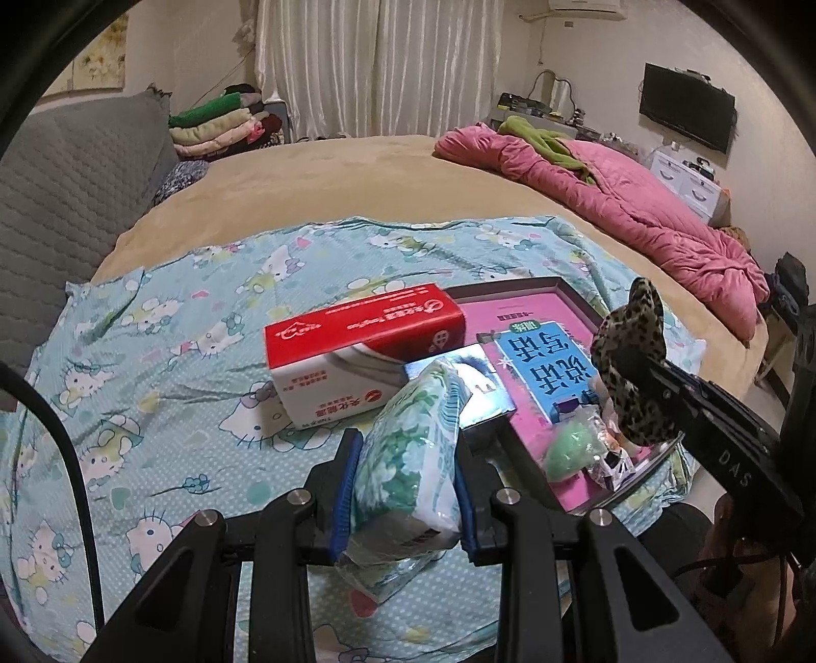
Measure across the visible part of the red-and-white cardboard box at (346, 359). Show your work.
Actual size ≈ 17.2 cm
Endpoints: (272, 380), (464, 327)
Size in pixels = √((464 - 272)² + (380 - 327)²) = 199 px
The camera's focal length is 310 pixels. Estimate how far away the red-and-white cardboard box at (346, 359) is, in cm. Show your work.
Distance = focal length · actual size / size in pixels = 310 · 17.2 / 199 = 26.8 cm
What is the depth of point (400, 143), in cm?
127.4
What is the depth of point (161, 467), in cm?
22.5
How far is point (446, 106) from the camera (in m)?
2.280
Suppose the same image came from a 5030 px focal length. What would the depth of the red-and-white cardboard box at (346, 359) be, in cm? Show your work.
Distance = focal length · actual size / size in pixels = 5030 · 17.2 / 199 = 434.8 cm
